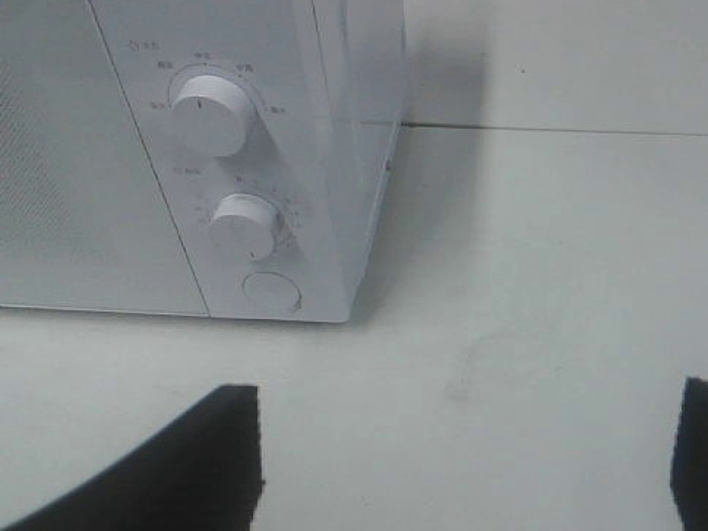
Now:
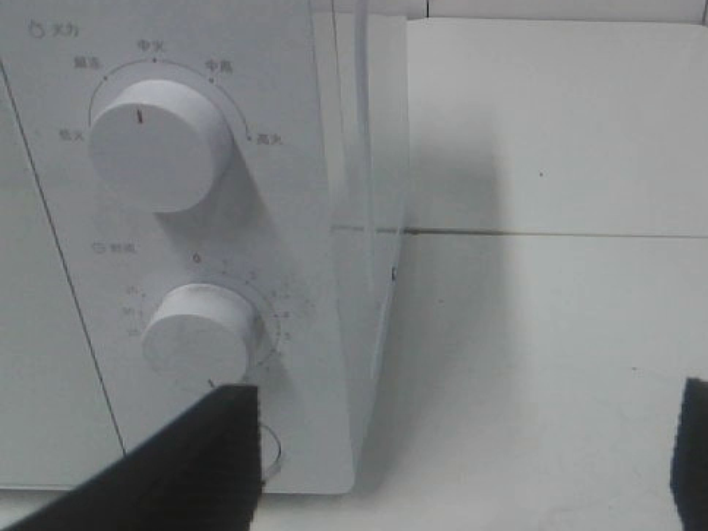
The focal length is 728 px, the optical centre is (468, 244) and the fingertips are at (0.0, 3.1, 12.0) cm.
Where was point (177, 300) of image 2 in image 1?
[229, 204]
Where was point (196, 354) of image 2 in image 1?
[241, 238]
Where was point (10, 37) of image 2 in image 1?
[118, 49]
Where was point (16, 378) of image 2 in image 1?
[129, 244]
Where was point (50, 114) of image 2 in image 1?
[144, 93]
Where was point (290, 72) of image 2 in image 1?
[288, 71]
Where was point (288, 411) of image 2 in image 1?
[303, 271]
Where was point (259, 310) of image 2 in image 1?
[280, 210]
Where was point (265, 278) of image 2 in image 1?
[282, 191]
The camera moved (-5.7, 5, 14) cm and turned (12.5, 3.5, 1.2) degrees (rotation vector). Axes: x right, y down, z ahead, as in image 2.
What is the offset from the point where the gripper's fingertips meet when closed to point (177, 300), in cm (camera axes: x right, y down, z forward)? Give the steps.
In image 1: (229, 204)
Lens distortion: small
Corrected for the turn = (229, 204) rotated by (-12.5, -3.5, -1.2) degrees = (176, 371)
Shift in y = 371 − 300 = 71 px
Pixels from centre = 371 − 244 = 127 px
Depth = (focal length × move down − pixels from centre × move ahead) ÷ shift = (728 × 5 − 127 × 14) ÷ 71 = (3640 − 1778) ÷ 71 = 1862 ÷ 71 = 26.2 cm
Right of the camera = (x − centre x) × depth ÷ focal length = (177 − 468) × 26.2 ÷ 728 = -10.5 cm
Down from the camera = (y − centre y) × depth ÷ focal length = (300 − 244) × 26.2 ÷ 728 = 2.0 cm
From the fingertips = (right, down, depth) − fingertips = (-10.5, 2.0, 26.2) − (0.0, 3.1, 12.0) = (-10.5, -1.1, 14.2) cm
Between the fingers? no
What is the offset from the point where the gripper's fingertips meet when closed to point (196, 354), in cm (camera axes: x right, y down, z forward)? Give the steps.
In image 1: (241, 238)
Lens distortion: small
Corrected for the turn = (241, 238) rotated by (-12.5, -3.5, -1.2) degrees = (187, 406)
Shift in y = 406 − 354 = 52 px
Pixels from centre = 406 − 244 = 162 px
Depth = (focal length × move down − pixels from centre × move ahead) ÷ shift = (728 × 5 − 162 × 14) ÷ 52 = (3640 − 2268) ÷ 52 = 1372 ÷ 52 = 26.4 cm
Right of the camera = (x − centre x) × depth ÷ focal length = (196 − 468) × 26.4 ÷ 728 = -9.9 cm
Down from the camera = (y − centre y) × depth ÷ focal length = (354 − 244) × 26.4 ÷ 728 = 4.0 cm
From the fingertips = (right, down, depth) − fingertips = (-9.9, 4.0, 26.4) − (0.0, 3.1, 12.0) = (-9.9, 0.9, 14.4) cm
Between the fingers? no
